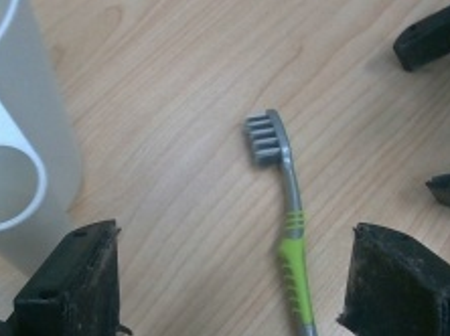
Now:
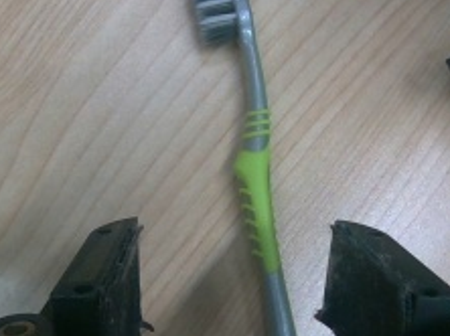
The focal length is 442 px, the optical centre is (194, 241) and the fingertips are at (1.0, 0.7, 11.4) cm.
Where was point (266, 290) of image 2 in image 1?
out of view
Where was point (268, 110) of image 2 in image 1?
[302, 211]
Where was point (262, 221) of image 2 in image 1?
[300, 287]
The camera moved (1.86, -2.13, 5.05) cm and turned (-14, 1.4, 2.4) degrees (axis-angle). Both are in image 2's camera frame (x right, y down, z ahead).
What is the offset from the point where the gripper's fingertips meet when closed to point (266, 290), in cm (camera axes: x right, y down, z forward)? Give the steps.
Match in image 1: out of view, so can't triangulate
Depth by eye ≈ 12.9 cm
Right of the camera = (x - centre x) × depth / focal length = (266 - 194) × 12.9 / 442 = 2.1 cm
Down from the camera = (y - centre y) × depth / focal length = (290 - 241) × 12.9 / 442 = 1.4 cm
From the fingertips = (right, down, depth) - fingertips = (2.1, 1.4, 12.9) - (1.0, 0.7, 11.4) = (1.1, 0.7, 1.5) cm
Between the fingers? maybe
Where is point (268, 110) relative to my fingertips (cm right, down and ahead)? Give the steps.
Match in image 1: (302, 211)
Lens distortion: small
Without the rotation = (302, 211) rotated by (14, -1.4, -2.4) degrees = (292, 94)
Parallax in x = 292 - 268 = 24 px
Pixels from centre = 292 - 194 = 98 px
Depth = (focal length × move right - pixels from centre × move ahead) / parallax = (442 × 1.86 - 98 × 5.05) / 24 = (822.12 - 494.9) / 24 = 327.22 / 24 = 13.6 cm
Right of the camera = (x - centre x) × depth / focal length = (268 - 194) × 13.6 / 442 = 2.3 cm
Down from the camera = (y - centre y) × depth / focal length = (110 - 241) × 13.6 / 442 = -4.0 cm
From the fingertips = (right, down, depth) - fingertips = (2.3, -4.0, 13.6) - (1.0, 0.7, 11.4) = (1.3, -4.7, 2.2) cm
Between the fingers? no
